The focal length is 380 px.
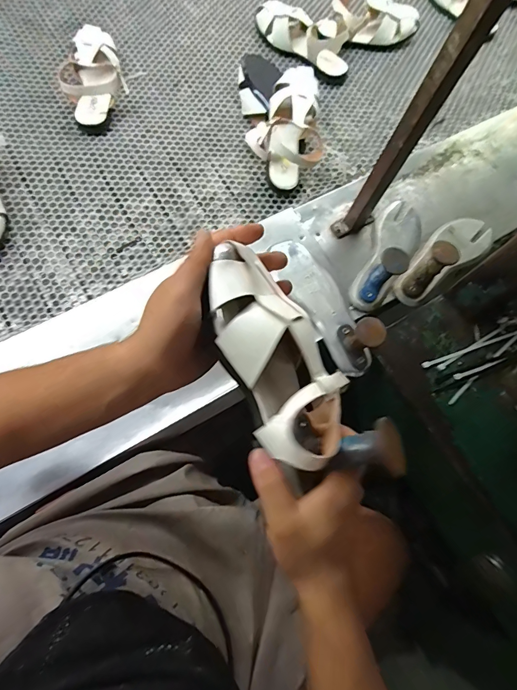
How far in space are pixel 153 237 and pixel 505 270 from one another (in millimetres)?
571

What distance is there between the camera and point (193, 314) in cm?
32.1

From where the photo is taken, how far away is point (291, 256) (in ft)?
2.21

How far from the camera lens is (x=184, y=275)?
0.31m

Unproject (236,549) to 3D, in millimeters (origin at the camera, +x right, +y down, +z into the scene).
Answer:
(-31, 288, 521)

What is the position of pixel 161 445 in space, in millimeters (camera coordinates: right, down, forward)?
(-153, 158, 583)

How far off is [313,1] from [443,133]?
50.8 centimetres

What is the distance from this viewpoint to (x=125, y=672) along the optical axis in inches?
9.20

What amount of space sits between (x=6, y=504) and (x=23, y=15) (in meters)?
1.06

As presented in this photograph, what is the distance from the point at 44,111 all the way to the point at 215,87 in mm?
372

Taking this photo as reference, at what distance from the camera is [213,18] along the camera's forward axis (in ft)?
3.13

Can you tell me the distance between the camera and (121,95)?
2.581 ft

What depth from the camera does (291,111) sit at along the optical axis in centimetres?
73.2

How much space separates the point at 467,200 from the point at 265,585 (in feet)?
2.66

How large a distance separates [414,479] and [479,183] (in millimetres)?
676

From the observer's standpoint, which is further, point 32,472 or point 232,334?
point 32,472

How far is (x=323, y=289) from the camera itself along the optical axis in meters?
0.68

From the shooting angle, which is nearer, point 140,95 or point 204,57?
point 140,95

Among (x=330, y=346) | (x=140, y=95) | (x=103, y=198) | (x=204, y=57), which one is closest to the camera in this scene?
(x=330, y=346)

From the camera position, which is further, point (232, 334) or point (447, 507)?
point (447, 507)

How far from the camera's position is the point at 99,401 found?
0.33 meters

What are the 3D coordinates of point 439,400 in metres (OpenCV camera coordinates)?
(0.295, 0.091, 0.626)

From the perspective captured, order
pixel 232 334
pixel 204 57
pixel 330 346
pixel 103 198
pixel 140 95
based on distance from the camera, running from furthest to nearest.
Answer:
1. pixel 204 57
2. pixel 140 95
3. pixel 103 198
4. pixel 330 346
5. pixel 232 334
